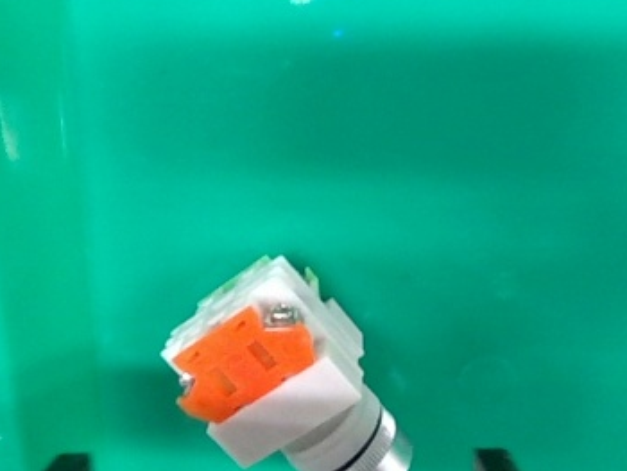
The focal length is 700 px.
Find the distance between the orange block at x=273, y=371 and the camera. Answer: I'd say 15.9 cm.
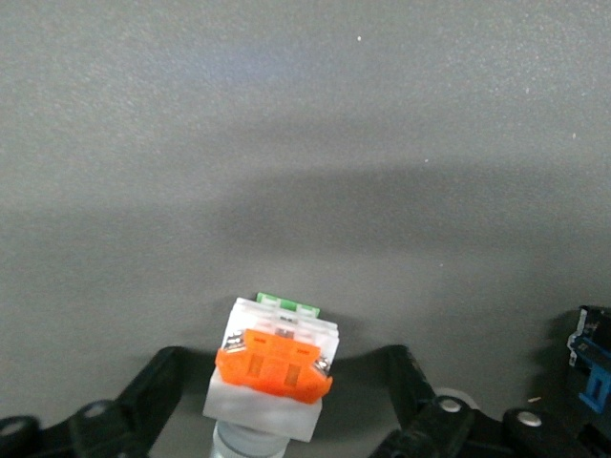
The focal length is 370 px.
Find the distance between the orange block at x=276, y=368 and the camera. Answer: I'd say 11.5 cm.
